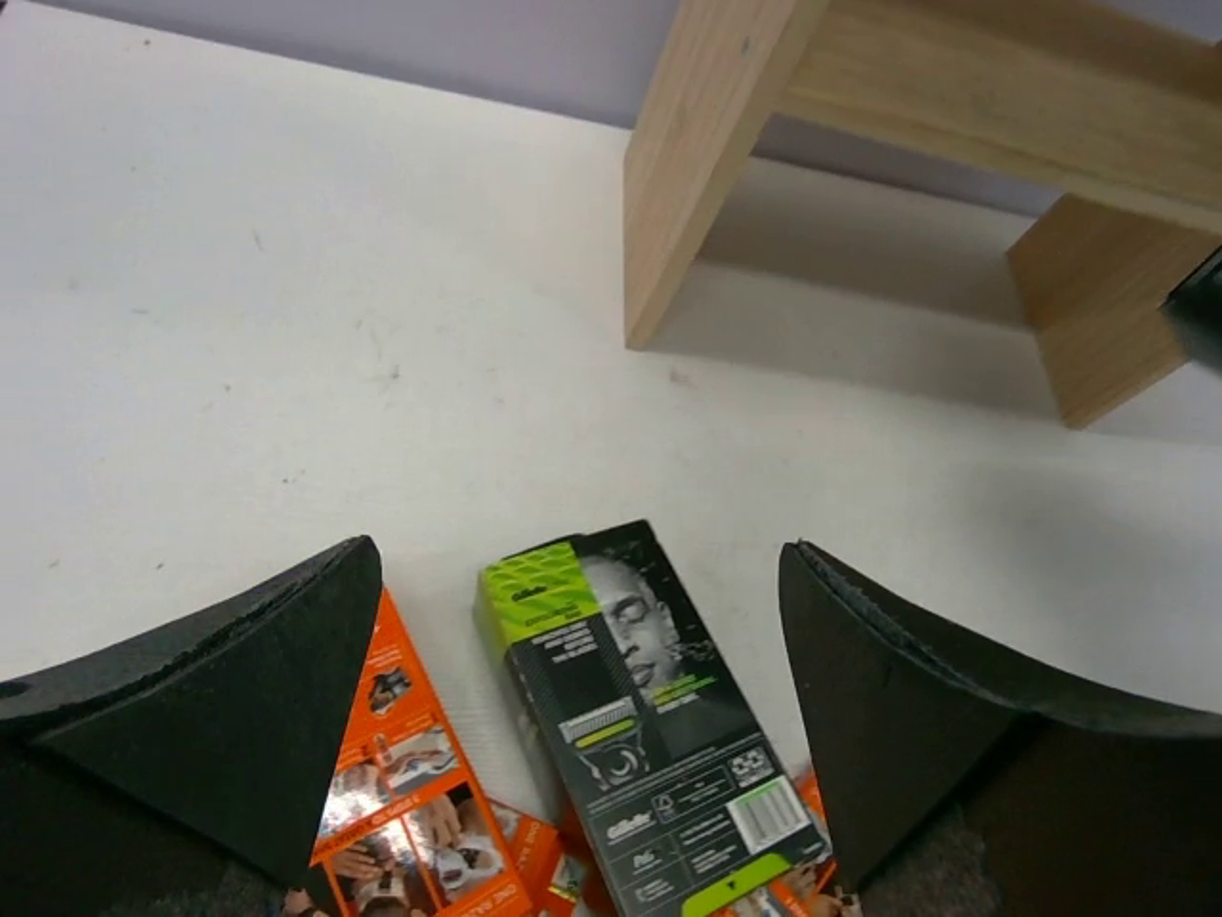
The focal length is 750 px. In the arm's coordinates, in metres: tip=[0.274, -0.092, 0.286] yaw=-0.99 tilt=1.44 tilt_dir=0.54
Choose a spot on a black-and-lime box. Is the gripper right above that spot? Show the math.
Black-and-lime box: pixel (694, 816)
Spot straight below the gripper: (453, 755)
Gap right in the image ~ 0.101 m
Gap up in the image ~ -0.023 m
Image right, in the arm's axes = (cos(yaw), sin(yaw)) = (cos(-0.99), sin(-0.99)) = (0.549, -0.836)
Image up, in the arm's axes = (-sin(yaw), cos(yaw)) = (0.836, 0.549)
Move = gap right * image right + gap up * image up = 0.101 * (0.549, -0.836) + (-0.023) * (0.836, 0.549) = (0.036, -0.097) m
New position = tip + move = (0.274, -0.092) + (0.036, -0.097) = (0.310, -0.189) m
Length of the move = sqrt(0.036**2 + (-0.097)**2) = 0.103 m
Lined up (within 0.02 m)? 0.103 >= 0.02, so no
